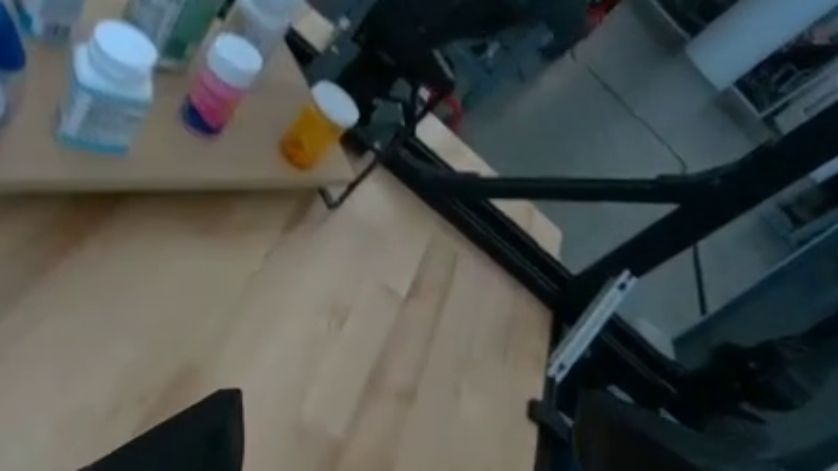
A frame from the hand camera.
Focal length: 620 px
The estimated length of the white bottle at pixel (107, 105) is 9cm.
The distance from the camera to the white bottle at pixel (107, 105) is 41cm.
